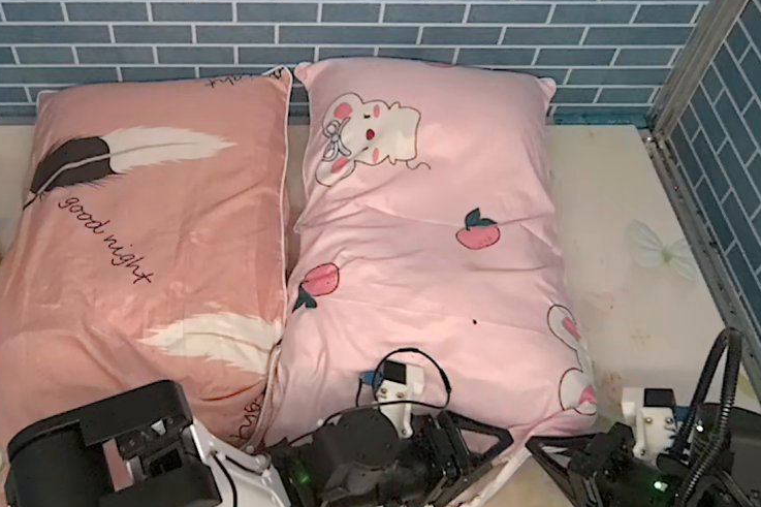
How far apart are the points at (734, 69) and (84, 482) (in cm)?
105.1
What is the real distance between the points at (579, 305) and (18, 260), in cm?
74.8
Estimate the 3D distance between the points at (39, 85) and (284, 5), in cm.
41.8
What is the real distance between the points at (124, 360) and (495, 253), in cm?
46.2
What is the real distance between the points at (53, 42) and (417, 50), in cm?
55.7
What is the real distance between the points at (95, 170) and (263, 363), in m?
0.377
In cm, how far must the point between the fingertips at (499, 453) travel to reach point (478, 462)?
7.3
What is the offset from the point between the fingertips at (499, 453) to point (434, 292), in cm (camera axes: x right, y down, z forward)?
-4.8, -15.5, 9.2
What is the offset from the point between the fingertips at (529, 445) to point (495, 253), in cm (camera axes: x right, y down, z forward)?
1.3, -18.2, 16.1
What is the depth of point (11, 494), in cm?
52.0
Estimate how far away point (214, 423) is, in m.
0.863
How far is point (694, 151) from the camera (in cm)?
120.0
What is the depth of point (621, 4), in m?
1.103
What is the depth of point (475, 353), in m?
0.839
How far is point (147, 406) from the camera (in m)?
0.526
